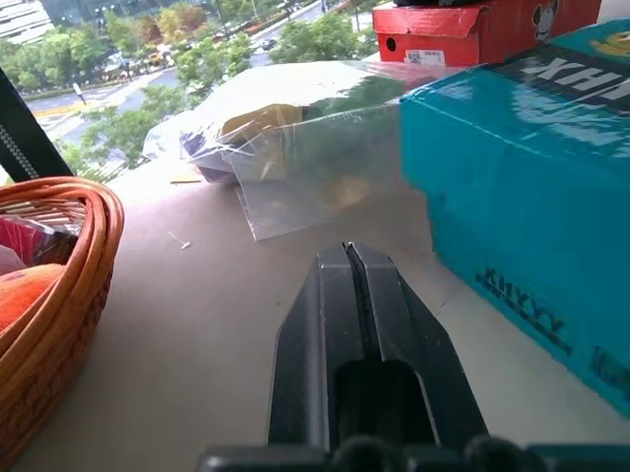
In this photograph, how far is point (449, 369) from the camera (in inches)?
2.42

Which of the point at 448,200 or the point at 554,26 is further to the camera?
the point at 554,26

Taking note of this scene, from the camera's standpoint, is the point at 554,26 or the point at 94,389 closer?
the point at 94,389

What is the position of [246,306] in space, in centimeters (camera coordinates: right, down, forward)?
(-4.3, 4.2, 24.5)

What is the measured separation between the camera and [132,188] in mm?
429

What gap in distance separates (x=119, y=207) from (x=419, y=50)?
360 mm

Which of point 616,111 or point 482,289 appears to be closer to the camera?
point 616,111

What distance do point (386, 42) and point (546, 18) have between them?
17.1 centimetres

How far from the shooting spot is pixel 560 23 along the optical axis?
40.7 centimetres

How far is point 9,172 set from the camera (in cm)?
55.5

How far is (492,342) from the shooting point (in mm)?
187

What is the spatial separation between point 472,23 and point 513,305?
30.1 centimetres

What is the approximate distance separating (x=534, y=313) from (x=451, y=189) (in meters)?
0.07

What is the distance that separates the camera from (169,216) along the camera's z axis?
1.171 ft

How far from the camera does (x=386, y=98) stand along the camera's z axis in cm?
31.4

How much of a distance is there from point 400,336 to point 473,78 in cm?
16.7

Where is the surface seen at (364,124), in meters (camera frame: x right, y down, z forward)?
(0.040, -0.093, 0.310)

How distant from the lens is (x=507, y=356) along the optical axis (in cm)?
18.0

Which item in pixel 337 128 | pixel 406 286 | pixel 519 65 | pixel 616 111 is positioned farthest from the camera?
pixel 337 128

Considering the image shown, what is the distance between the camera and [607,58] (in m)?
0.17

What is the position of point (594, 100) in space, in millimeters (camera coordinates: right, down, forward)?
(107, -53, 145)

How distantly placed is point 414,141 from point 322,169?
13.2cm

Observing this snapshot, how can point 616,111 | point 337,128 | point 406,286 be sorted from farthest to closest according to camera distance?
point 337,128 > point 616,111 > point 406,286
